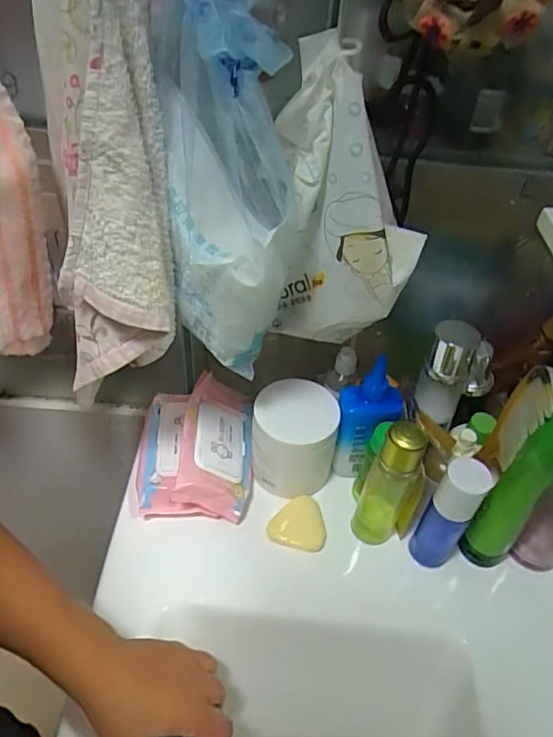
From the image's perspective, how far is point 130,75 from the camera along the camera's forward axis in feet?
1.117

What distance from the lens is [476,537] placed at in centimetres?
52.6

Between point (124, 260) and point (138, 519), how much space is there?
299 millimetres

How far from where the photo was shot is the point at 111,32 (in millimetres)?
316

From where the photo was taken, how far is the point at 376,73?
421mm

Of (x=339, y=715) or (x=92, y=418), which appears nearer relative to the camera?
(x=339, y=715)

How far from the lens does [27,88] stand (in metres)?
0.413

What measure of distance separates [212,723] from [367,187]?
443mm

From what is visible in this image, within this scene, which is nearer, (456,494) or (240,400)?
(456,494)

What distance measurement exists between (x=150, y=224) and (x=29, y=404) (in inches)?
15.64

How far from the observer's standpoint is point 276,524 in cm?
55.1

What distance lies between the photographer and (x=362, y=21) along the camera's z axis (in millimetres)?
396

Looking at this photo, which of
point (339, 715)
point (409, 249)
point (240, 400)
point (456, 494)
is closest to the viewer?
point (409, 249)

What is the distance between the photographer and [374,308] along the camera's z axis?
0.437 meters

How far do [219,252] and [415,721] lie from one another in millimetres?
461

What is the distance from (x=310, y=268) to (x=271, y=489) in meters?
0.252

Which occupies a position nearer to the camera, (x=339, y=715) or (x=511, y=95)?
(x=511, y=95)

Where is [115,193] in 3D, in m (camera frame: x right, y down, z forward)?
(-0.108, -0.117, 0.359)

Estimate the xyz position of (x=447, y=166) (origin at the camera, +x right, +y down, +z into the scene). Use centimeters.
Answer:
(14.7, -17.4, 46.2)

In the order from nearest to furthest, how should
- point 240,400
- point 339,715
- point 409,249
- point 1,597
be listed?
point 1,597
point 409,249
point 339,715
point 240,400

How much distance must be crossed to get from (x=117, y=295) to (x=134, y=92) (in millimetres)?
135

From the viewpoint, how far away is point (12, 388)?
2.197 feet

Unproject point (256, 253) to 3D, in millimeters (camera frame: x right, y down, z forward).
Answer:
(-15, -85, 395)
